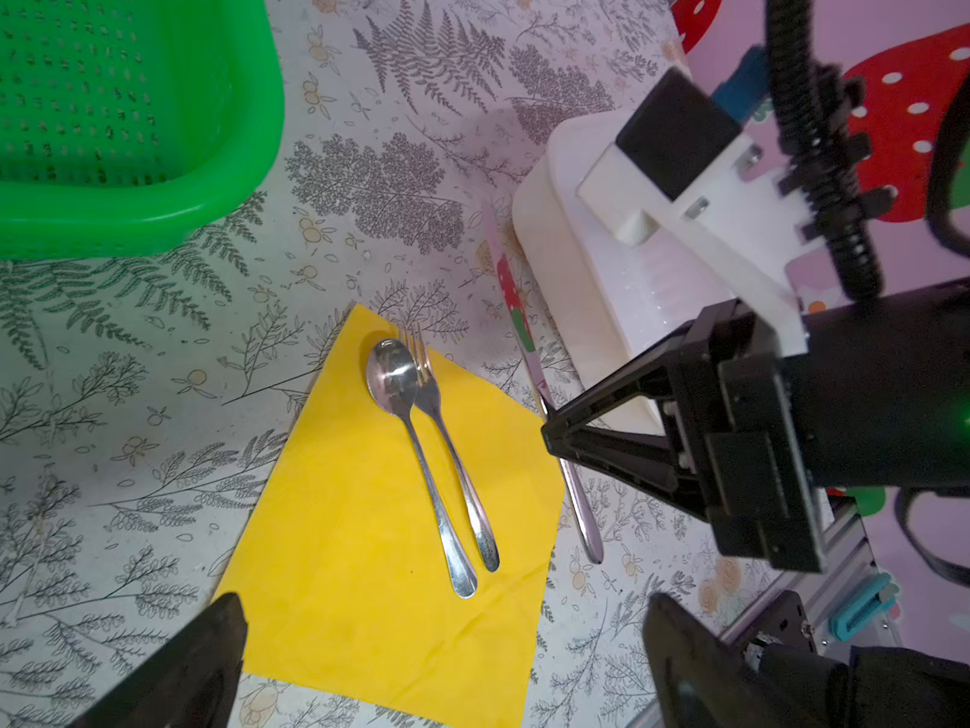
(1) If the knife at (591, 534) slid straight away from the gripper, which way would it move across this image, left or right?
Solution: Right.
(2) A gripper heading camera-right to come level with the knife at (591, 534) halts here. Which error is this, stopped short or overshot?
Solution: Stopped short.
